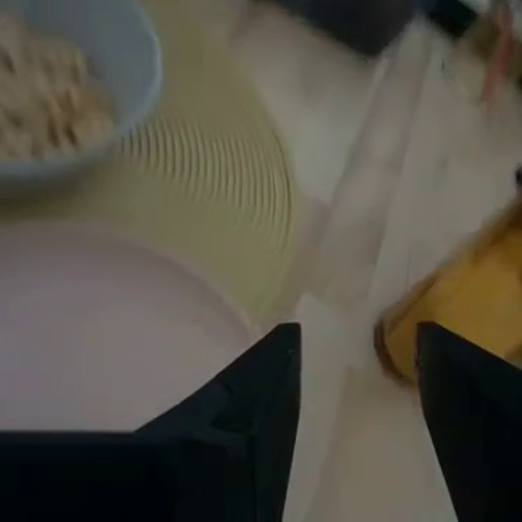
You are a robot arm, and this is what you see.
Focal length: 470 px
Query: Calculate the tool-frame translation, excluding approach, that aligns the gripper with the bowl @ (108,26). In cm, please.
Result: You'd move 13.9 centimetres left and 9.4 centimetres up.
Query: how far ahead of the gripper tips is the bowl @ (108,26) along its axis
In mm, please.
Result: About 212 millimetres.
